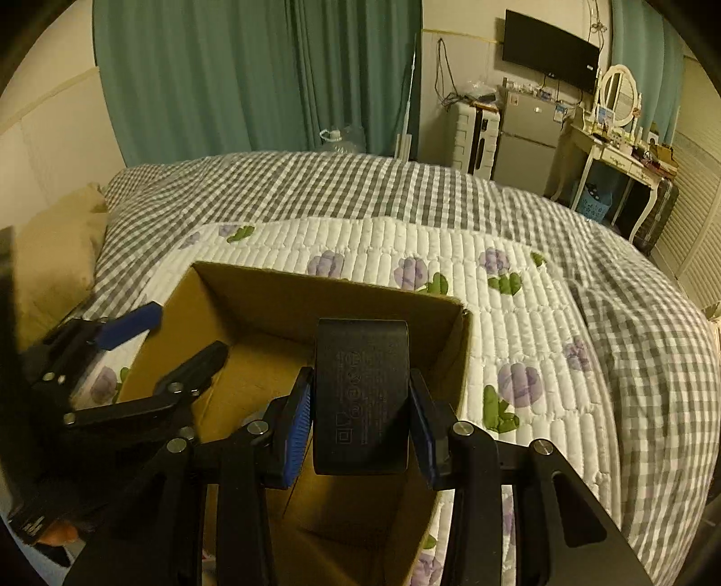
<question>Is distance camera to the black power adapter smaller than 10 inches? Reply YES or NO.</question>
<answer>YES</answer>
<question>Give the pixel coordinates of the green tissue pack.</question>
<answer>No green tissue pack visible</answer>
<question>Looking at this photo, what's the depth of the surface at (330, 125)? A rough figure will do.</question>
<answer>Around 75 inches</answer>
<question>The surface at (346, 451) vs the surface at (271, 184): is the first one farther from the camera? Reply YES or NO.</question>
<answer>NO</answer>
